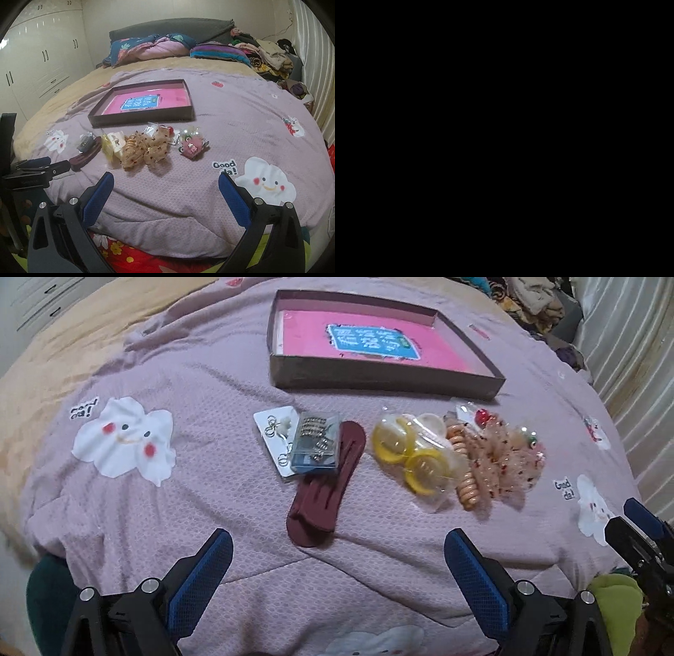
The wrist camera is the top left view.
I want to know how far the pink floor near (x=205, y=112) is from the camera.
Roughly 34.3 cm.
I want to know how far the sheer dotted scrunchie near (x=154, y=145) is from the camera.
Roughly 24.3 cm.
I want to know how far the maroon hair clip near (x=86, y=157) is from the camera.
Roughly 25.5 cm.
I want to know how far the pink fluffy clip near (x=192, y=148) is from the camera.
Roughly 22.9 cm.
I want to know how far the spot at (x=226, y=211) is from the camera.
Roughly 15.8 cm.
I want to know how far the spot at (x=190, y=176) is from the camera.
Roughly 20.8 cm.
